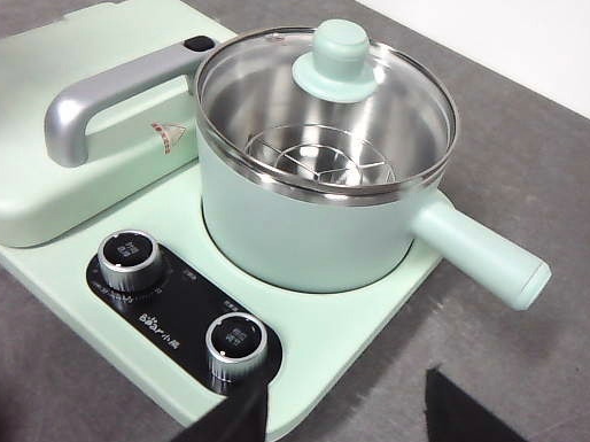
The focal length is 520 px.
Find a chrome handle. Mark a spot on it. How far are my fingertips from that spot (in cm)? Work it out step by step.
Where the fingertips would meet: pixel (349, 388), depth ≈ 12.3 cm
Chrome handle: pixel (96, 107), depth ≈ 30.6 cm
Forward = object depth - fingertip depth = 30.6 - 12.3 = 18.3 cm
Right of the fingertips ≈ -14.7 cm
Down from the fingertips ≈ -12.2 cm
Straight-line distance = √(forward² + right² + down²) = √(18.3² + (-14.7)² + (-12.2)²) = 26.5 cm
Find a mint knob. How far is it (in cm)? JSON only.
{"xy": [328, 56], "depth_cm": 28.2}
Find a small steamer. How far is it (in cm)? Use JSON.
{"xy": [312, 226], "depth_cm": 28.3}
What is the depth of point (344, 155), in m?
0.37
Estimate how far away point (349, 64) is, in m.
0.28
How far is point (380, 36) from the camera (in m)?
0.68
